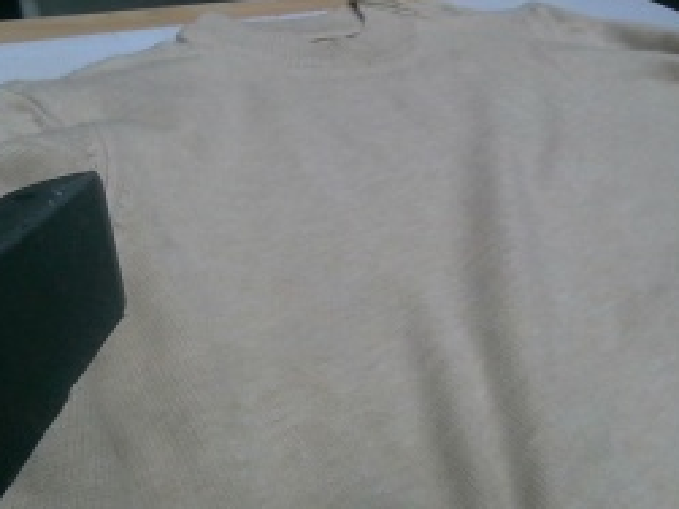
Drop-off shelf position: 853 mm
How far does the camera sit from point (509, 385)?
166mm
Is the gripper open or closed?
I can't tell, because only one dark part is visible at the left edge.
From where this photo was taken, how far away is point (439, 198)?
252mm
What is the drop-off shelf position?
The drop-off shelf position is 853 mm.
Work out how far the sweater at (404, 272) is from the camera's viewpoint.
214mm
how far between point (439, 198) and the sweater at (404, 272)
52mm
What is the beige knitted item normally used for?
Wearing on the upper body
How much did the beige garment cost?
Can't tell from the photo
